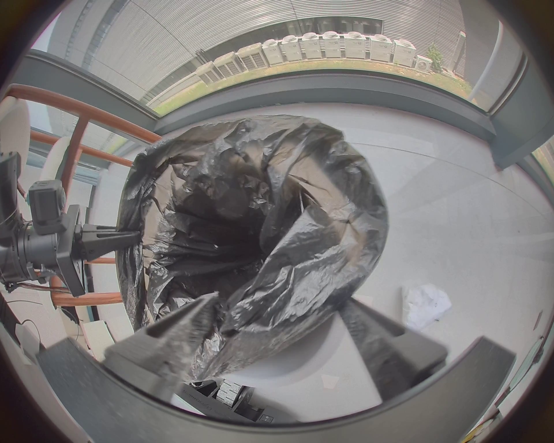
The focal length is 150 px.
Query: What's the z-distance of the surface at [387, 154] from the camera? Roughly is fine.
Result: Approximately 29 cm.
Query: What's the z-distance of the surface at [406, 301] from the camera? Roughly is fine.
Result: Approximately 21 cm.
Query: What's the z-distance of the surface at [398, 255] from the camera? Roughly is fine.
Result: Approximately 26 cm.
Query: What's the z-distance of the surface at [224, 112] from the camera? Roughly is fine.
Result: Approximately 46 cm.
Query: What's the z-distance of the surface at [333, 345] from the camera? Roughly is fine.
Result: Approximately 29 cm.
